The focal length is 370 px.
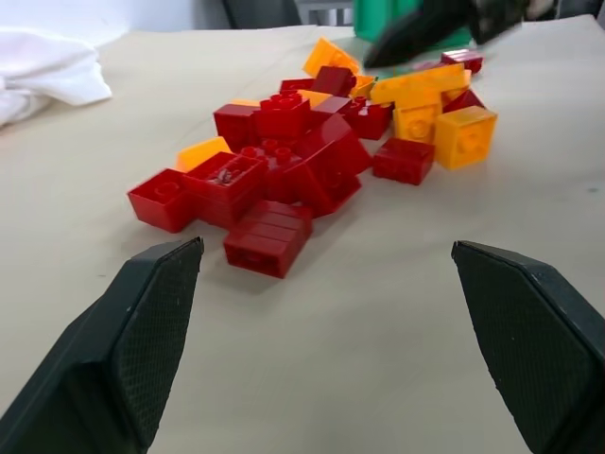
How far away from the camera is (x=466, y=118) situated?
23.2 cm

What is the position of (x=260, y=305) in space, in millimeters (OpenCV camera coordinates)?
(-18, 34, 165)

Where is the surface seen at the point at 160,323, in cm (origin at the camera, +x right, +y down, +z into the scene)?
(-2.8, 1.9, 7.3)

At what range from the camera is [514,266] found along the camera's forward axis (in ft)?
0.249

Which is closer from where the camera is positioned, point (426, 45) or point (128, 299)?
point (128, 299)

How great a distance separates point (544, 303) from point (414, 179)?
0.561 feet

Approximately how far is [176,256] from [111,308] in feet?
0.073

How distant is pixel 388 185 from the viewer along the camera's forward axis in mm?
234

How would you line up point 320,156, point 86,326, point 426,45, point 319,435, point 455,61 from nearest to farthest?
point 86,326 → point 319,435 → point 320,156 → point 426,45 → point 455,61

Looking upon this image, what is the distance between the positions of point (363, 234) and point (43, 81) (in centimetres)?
41.6

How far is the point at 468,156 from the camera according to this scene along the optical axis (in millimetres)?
241

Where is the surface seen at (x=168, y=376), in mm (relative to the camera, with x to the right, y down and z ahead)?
(-28, 31, 77)

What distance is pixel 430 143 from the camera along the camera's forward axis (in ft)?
0.847

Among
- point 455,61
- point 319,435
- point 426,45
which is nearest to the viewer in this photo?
point 319,435

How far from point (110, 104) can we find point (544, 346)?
0.458 meters

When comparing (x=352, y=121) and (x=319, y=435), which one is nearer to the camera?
(x=319, y=435)

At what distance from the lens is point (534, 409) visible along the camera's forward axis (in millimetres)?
68

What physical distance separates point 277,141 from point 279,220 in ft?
0.279

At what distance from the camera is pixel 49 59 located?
0.424 m

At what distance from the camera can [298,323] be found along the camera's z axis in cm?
15.5

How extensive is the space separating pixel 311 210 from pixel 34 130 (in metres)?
0.334

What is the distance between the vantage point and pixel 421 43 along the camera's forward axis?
23.3 centimetres

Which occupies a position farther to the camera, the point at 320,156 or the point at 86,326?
the point at 320,156
